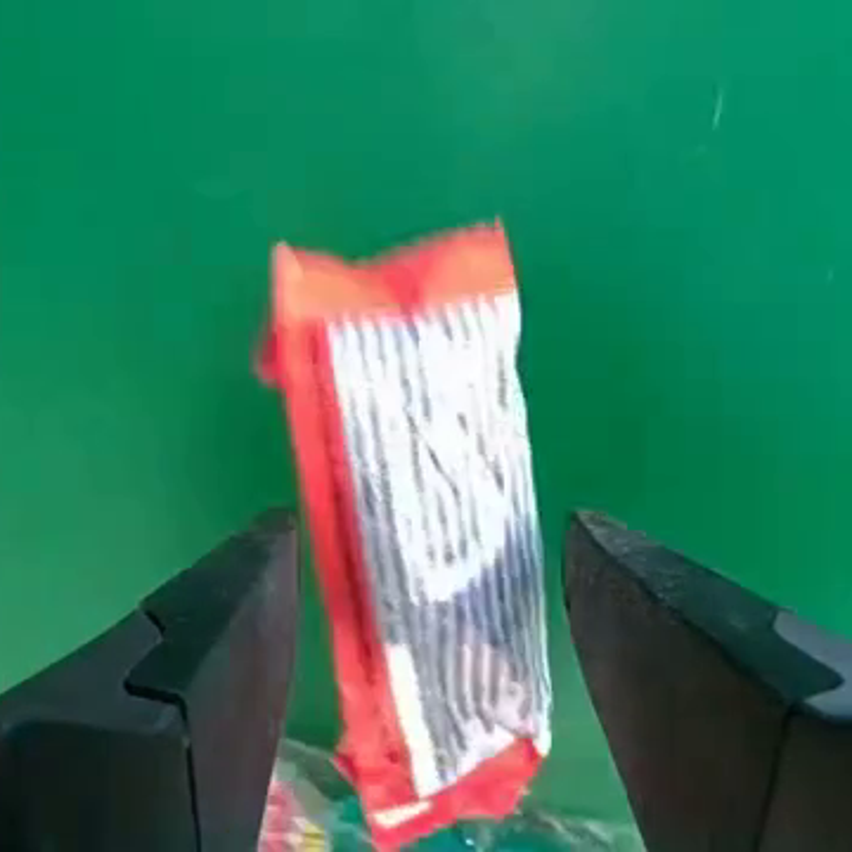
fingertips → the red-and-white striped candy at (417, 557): 0.007 m
